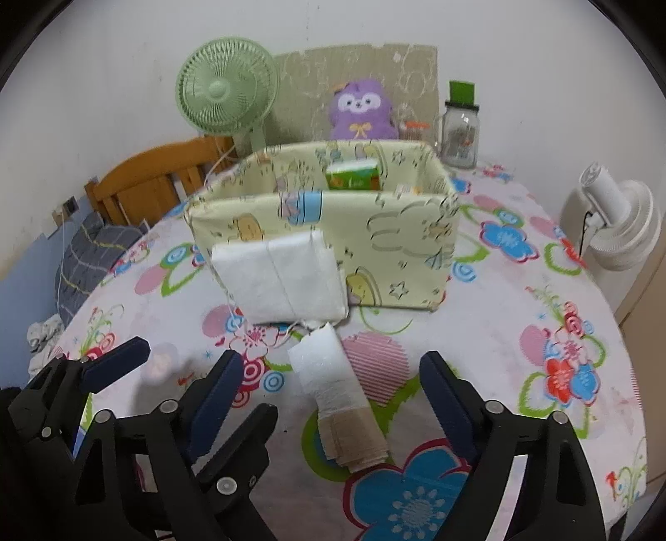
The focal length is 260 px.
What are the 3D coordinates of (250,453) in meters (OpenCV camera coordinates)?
(-0.031, 0.065, 0.080)

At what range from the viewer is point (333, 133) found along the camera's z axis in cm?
47.7

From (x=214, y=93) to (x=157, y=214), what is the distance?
700mm

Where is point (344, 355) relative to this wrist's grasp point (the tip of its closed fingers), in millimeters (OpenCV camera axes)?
(8, 9, 34)

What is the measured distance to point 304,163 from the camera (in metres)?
0.273

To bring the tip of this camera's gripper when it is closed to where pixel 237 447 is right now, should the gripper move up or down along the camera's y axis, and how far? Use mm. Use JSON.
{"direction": "down", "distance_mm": 24}

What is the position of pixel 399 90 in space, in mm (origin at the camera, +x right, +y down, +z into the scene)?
(164, -465, 463)

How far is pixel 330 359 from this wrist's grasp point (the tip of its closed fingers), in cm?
3.2

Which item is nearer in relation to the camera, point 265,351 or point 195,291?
point 265,351

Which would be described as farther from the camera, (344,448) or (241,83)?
(241,83)

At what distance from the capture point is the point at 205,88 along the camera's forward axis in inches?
12.96

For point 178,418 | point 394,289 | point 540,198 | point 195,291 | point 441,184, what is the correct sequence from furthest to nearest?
point 540,198 → point 195,291 → point 394,289 → point 441,184 → point 178,418

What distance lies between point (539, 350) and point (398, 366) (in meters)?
0.122

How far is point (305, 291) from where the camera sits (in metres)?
0.164

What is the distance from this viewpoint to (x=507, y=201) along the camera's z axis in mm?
329

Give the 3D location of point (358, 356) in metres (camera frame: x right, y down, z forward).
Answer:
(0.020, 0.051, 0.178)

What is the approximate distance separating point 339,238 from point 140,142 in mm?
986

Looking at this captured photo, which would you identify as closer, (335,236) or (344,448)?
(344,448)

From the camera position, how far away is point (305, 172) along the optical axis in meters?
0.280

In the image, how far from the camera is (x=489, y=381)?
5.71 inches

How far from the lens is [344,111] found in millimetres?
449

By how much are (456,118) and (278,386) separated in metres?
0.529

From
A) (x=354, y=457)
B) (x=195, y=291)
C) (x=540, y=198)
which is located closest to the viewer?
(x=354, y=457)

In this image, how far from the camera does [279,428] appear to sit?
0.471ft

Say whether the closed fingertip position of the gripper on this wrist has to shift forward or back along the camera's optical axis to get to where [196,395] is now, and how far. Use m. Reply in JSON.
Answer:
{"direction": "back", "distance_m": 0.054}

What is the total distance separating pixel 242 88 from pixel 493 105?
0.573 meters

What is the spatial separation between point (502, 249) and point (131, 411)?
0.407 metres
